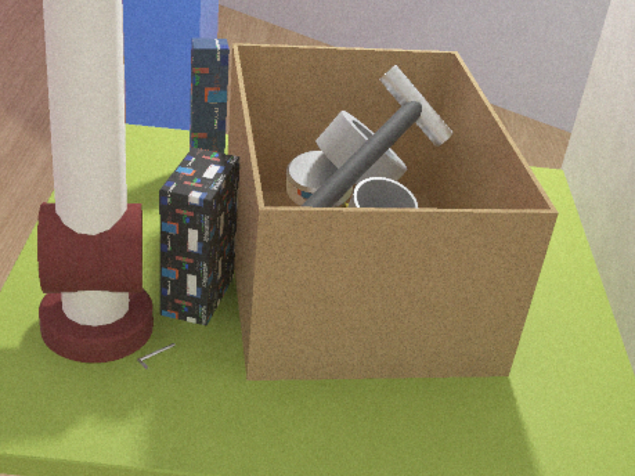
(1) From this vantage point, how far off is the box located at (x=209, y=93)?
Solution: ~50.4 in
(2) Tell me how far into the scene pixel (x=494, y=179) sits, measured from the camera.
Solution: ~43.0 in
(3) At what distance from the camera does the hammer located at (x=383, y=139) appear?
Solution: ~42.7 in
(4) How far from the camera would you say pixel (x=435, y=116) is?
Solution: ~45.2 in
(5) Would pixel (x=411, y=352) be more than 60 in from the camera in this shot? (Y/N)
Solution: N
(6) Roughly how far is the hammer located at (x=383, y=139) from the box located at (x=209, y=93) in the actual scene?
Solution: ~12.2 in
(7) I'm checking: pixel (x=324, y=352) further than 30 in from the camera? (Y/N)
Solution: Y
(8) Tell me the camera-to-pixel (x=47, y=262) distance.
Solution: ~36.7 in
